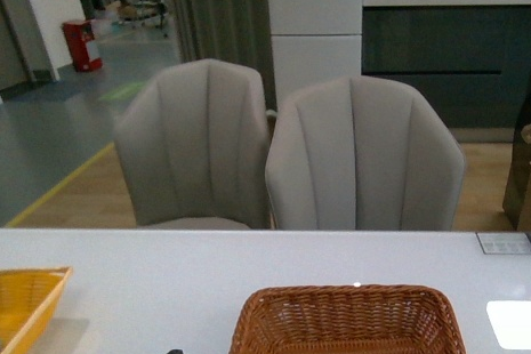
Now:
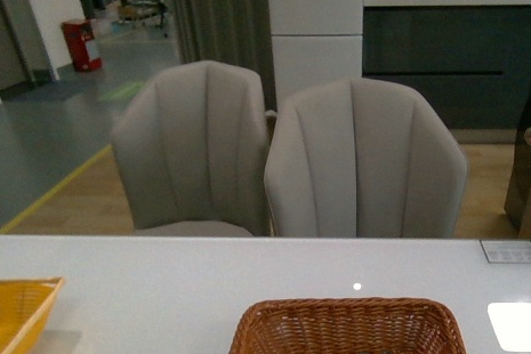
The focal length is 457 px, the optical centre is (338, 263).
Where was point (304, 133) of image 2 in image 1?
[304, 129]
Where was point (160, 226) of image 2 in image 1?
[162, 223]
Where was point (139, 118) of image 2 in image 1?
[142, 115]
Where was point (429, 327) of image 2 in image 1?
[426, 312]
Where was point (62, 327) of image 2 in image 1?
[70, 315]
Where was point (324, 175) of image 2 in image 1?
[324, 171]
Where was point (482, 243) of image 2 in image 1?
[478, 235]
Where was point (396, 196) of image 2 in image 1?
[395, 192]
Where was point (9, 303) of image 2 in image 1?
[19, 291]
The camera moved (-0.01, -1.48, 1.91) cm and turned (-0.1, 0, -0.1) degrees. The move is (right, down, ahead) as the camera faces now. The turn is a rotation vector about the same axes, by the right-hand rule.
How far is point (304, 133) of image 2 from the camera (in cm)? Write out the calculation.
In image 1: (304, 129)
Lens distortion: small
With the camera's turn undone = (304, 129) rotated by (0.1, 0, 0.1) degrees = (304, 128)
Disparity in y = 128 - 133 = -5 px, too small to triangulate
Estimated depth ≈ 104.7 cm
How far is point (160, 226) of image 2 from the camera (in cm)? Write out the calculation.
In image 1: (162, 223)
Lens distortion: small
With the camera's turn undone = (162, 223) rotated by (0.1, 0, 0.1) degrees = (162, 222)
Disparity in y = 222 - 226 = -4 px, too small to triangulate
Estimated depth ≈ 142.9 cm
